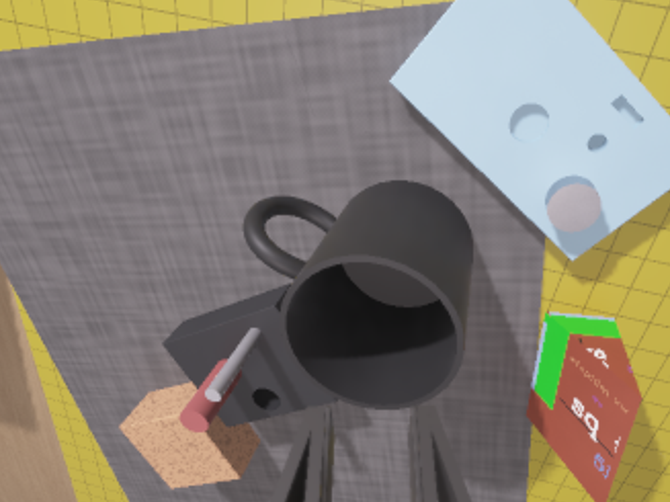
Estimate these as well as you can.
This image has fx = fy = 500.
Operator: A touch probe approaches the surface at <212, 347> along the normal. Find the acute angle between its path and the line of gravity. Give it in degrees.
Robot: about 0 degrees
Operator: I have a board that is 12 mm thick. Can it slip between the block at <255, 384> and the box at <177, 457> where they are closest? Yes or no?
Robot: no
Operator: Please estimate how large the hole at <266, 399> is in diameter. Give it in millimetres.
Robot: about 20 mm
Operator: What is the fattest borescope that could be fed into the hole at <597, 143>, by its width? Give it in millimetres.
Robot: about 9 mm
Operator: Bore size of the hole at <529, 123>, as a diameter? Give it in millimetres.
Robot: about 18 mm
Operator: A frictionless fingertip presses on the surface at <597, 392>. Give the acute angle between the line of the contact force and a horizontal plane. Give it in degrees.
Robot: about 30 degrees
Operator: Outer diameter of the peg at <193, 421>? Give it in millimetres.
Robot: about 18 mm
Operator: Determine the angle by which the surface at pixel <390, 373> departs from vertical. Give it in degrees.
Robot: about 0 degrees
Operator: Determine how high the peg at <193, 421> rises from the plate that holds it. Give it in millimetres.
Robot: about 47 mm
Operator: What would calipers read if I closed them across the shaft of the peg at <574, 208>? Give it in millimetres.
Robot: about 24 mm
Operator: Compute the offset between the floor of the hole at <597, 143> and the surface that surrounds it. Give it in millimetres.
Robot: about 7 mm
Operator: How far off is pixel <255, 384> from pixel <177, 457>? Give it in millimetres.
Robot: about 101 mm
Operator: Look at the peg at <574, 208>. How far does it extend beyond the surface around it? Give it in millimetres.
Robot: about 12 mm
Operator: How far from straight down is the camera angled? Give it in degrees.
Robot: about 31 degrees
